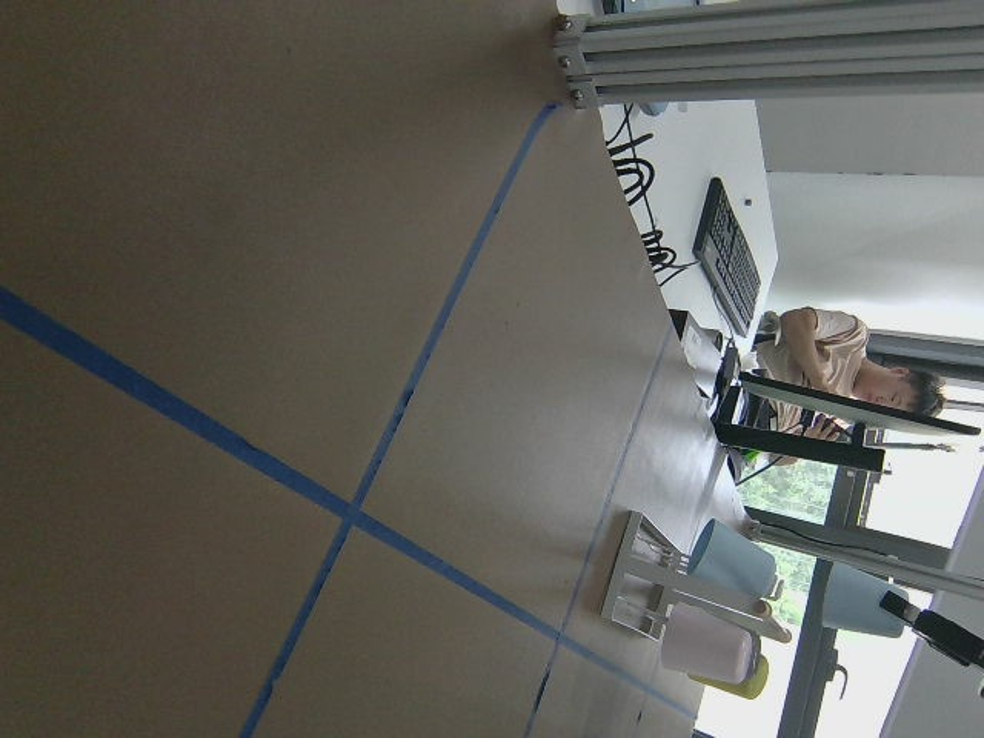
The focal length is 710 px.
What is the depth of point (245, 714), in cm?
39.1
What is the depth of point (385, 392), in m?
0.448
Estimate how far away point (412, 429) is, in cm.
47.7
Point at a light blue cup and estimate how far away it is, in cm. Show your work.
Position in the image: (726, 560)
Endpoints: (727, 587), (744, 537)
Size in the image = √((744 − 727)² + (587 − 537)²) = 53 px
True size ≈ 6.0 cm
Distance = focal length × true size ÷ size in the image = 710 × 6.0 ÷ 53 = 80.4 cm
